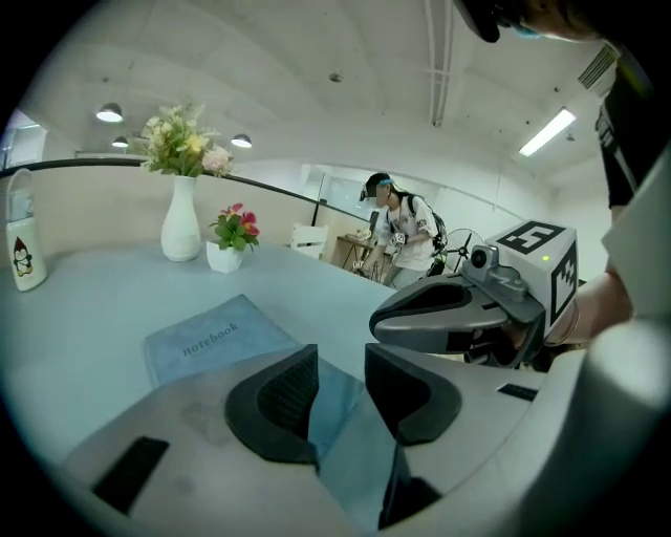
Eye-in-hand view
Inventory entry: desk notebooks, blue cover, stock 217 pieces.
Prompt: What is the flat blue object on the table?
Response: A notebook

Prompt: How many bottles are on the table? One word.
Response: One

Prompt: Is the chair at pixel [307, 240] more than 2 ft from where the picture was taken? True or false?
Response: True.

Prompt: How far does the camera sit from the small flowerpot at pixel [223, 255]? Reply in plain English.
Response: About 1.0 ft from the camera.

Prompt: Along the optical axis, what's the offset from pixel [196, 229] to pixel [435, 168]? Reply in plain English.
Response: 7.3 ft.

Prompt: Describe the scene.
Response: A gripper with black jaws is held over a pale table with a blue notebook, flowers in white containers and a bottle on it. Another gripper with a camera and a black-and-white marker cube is at the right. In the background, a person wearing a headset and a backpack stands in a white room.

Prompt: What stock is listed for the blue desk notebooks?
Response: The listed stock is 217 pieces.

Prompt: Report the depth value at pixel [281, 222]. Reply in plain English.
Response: 3.0 ft or so.

